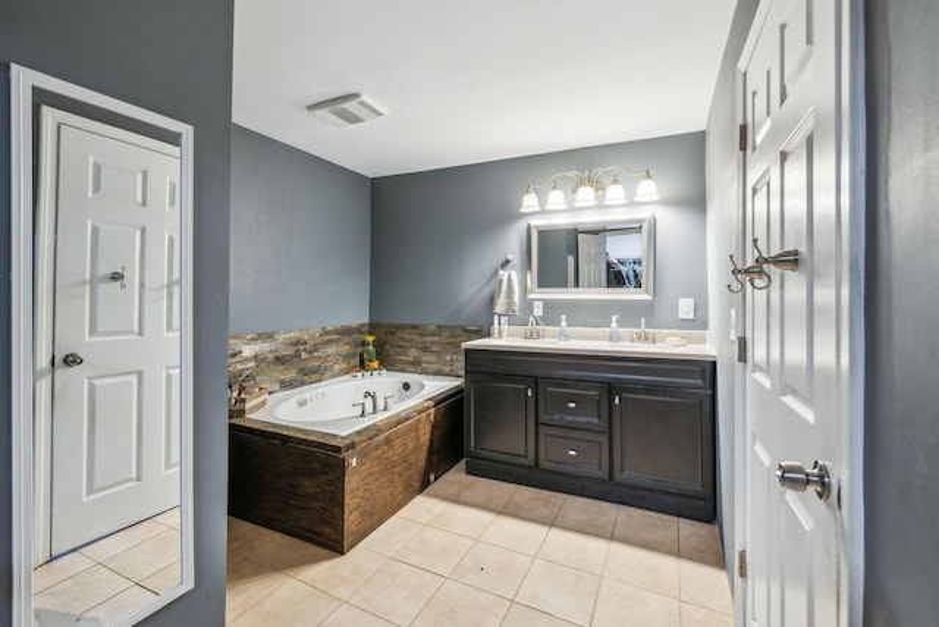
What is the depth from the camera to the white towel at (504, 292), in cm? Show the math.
Opposite edges: (507, 269), (505, 315)
True span across the line of sight ≈ 36.6 cm
Span in pixels = √((507 − 505)² + (315 − 269)²) = 46 px
Focal length ≈ 420 px
Depth = focal length × true span / span in pixels = 420 × 36.6 / 46 = 334.2 cm
